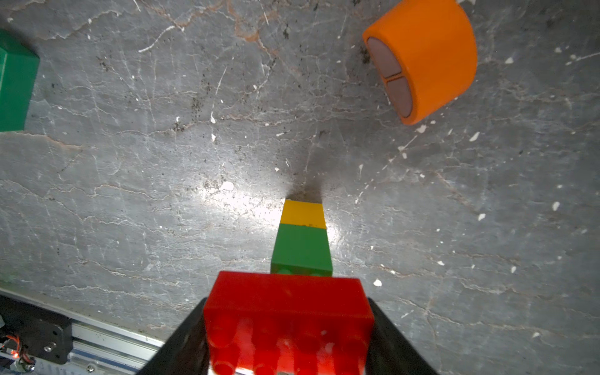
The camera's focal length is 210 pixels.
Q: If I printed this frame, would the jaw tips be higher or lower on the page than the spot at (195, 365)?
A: The jaw tips are higher in the frame.
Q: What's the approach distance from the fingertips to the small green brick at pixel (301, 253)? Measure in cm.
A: Approximately 2.4 cm.
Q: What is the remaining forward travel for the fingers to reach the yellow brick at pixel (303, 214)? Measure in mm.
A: Around 65 mm forward.
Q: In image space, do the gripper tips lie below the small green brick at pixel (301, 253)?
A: Yes.
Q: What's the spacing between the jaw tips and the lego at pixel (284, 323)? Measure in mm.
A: I'd put it at 18 mm.
